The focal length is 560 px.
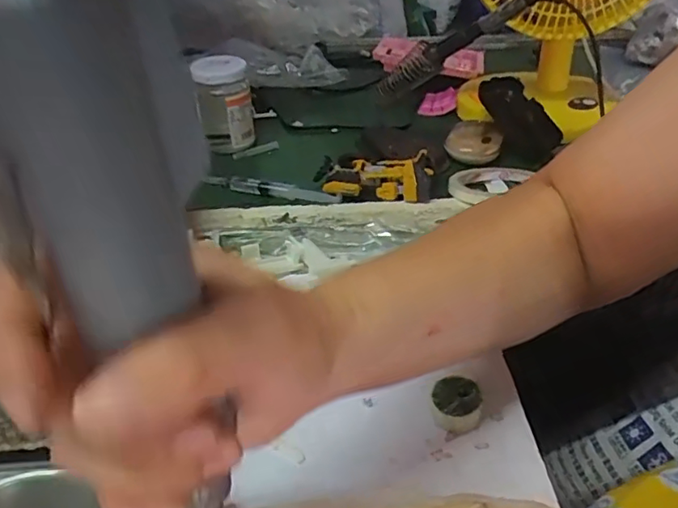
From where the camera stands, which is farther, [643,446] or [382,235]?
[643,446]

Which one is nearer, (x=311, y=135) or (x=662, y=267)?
(x=662, y=267)

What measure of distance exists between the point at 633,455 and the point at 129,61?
2.904 ft

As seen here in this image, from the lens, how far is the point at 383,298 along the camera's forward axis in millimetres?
233

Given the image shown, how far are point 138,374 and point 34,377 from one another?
0.024 meters

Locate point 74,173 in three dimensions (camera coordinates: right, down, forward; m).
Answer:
(-0.060, -0.018, 0.126)

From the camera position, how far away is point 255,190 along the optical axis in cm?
57.2

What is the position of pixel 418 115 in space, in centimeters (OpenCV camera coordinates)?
(10.5, -18.3, 73.7)

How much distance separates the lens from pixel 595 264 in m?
0.317

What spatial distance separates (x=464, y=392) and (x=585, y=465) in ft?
2.138

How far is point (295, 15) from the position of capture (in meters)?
0.966

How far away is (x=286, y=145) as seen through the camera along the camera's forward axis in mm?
674

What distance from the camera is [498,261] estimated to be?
0.915ft

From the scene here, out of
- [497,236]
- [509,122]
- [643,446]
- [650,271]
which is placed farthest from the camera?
[643,446]

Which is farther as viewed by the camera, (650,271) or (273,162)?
(273,162)

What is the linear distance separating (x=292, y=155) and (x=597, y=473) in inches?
25.45

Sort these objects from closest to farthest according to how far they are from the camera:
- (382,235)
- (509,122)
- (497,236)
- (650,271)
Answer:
(497,236), (650,271), (382,235), (509,122)

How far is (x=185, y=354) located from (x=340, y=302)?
0.097 meters

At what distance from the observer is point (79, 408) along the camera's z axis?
12.9 centimetres

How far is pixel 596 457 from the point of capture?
843mm

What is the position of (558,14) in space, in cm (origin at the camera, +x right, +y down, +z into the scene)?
(23.1, -25.1, 58.7)

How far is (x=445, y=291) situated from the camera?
10.26 inches

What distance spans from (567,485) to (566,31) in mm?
658
